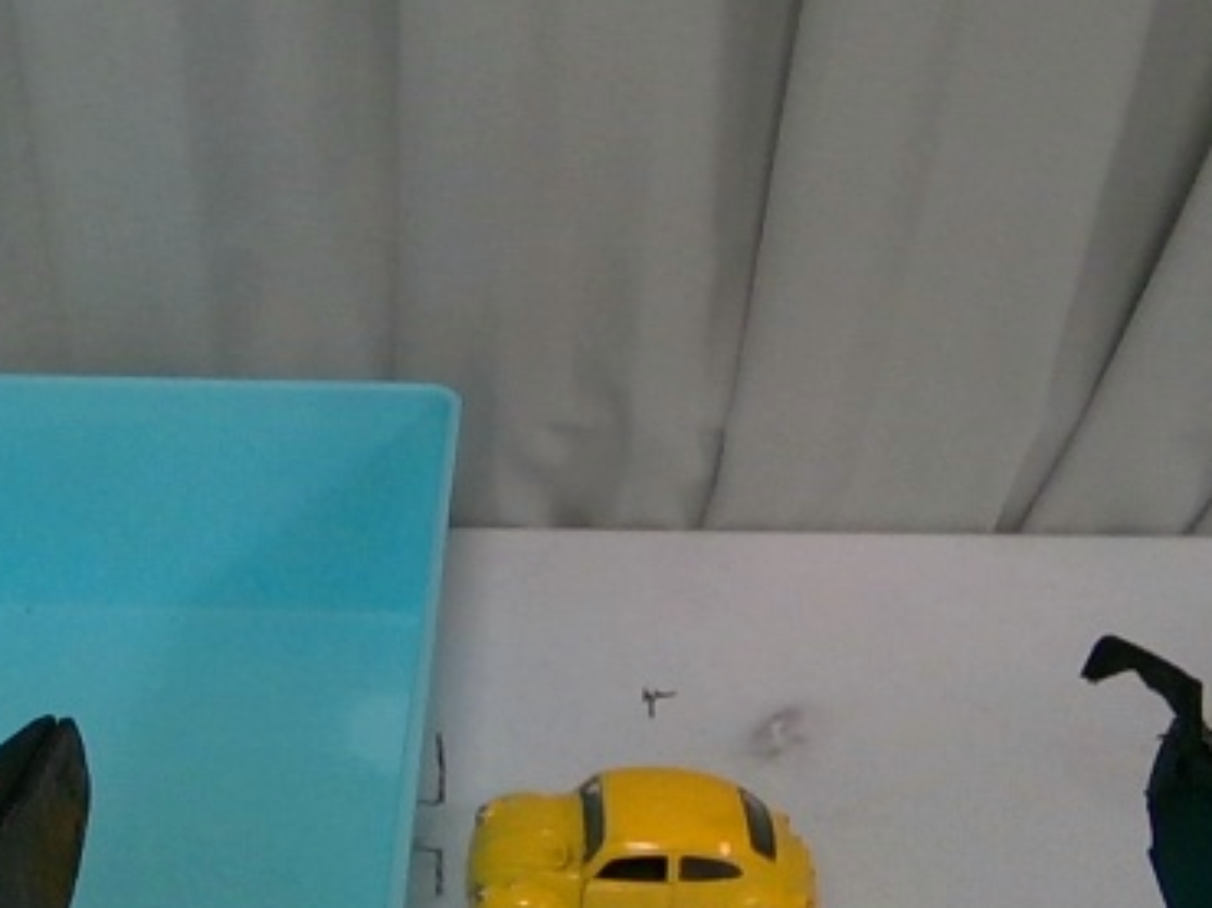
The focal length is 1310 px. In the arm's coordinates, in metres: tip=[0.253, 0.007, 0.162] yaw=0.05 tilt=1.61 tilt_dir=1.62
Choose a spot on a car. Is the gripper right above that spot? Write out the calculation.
Car: at (660, 850)
Spot straight below the gripper: below the image
Offset right in the image: about 0.051 m
Offset up in the image: about 0.198 m
Image right, in the arm's axes = (cos(yaw), sin(yaw)) = (cos(0.05), sin(0.05)) = (0.999, 0.050)
Image up, in the arm's axes = (-sin(yaw), cos(yaw)) = (-0.050, 0.999)
Move = offset right * image right + offset up * image up = 0.051 * (0.999, 0.050) + 0.198 * (-0.050, 0.999) = (0.041, 0.200) m
Goal = tip + move = (0.253, 0.007) + (0.041, 0.200) = (0.294, 0.207) m
Distance to move = sqrt(0.041^2 + 0.200^2) = 0.204 m
Lined up (within 0.02 m)? 0.204 >= 0.02, so no
